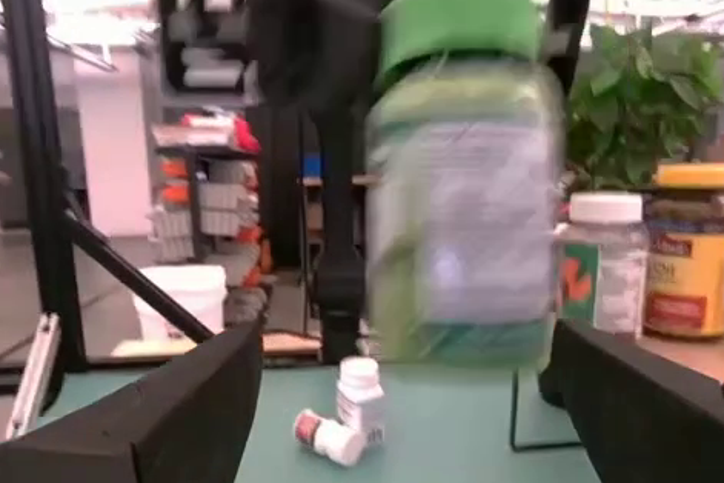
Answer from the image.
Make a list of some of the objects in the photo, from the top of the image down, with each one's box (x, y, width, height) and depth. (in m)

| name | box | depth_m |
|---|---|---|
| green leafy plant | [566, 25, 158, 166] | 0.468 |
| clear bottle white lid | [569, 192, 74, 33] | 0.359 |
| white plastic bucket | [132, 265, 94, 76] | 2.242 |
| small white pill bottle | [337, 357, 47, 89] | 0.493 |
| small white pill bottle | [294, 409, 72, 59] | 0.469 |
| clear bottle white lid | [314, 420, 52, 46] | 0.471 |

